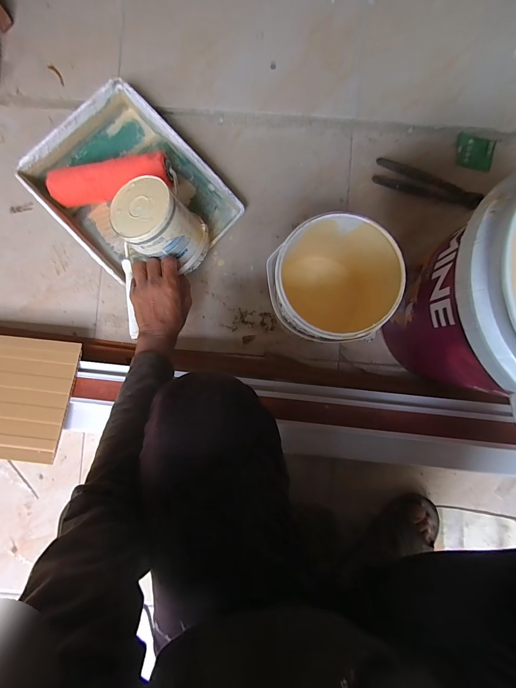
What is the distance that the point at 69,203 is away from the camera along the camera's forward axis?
0.56 m

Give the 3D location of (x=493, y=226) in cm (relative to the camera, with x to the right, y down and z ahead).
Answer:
(23.9, -11.9, 30.4)

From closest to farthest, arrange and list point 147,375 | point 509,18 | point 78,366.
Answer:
point 147,375, point 78,366, point 509,18

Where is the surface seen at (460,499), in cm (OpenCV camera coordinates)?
(40.3, 30.9, 59.7)

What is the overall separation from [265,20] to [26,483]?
1060mm

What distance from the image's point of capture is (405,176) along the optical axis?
1.967ft

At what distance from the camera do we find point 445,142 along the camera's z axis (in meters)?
0.62

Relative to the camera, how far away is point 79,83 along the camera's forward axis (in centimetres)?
61.0

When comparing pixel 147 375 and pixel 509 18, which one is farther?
pixel 509 18

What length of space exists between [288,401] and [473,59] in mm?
787

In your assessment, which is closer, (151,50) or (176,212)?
(176,212)

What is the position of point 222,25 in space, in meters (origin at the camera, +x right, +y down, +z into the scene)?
(-0.074, -0.667, 0.626)

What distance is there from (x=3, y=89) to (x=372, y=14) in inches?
30.87

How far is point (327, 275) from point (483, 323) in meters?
0.31

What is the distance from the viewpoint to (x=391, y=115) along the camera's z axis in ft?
2.00

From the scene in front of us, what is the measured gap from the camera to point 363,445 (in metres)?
0.57

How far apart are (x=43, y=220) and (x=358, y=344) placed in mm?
687

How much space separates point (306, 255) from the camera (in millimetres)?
566

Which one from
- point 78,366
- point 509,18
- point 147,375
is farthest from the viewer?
point 509,18

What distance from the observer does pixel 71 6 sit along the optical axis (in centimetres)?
62.9

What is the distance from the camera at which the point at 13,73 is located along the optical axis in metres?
0.62

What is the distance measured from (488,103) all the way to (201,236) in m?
0.64

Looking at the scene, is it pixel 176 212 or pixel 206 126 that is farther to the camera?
pixel 206 126
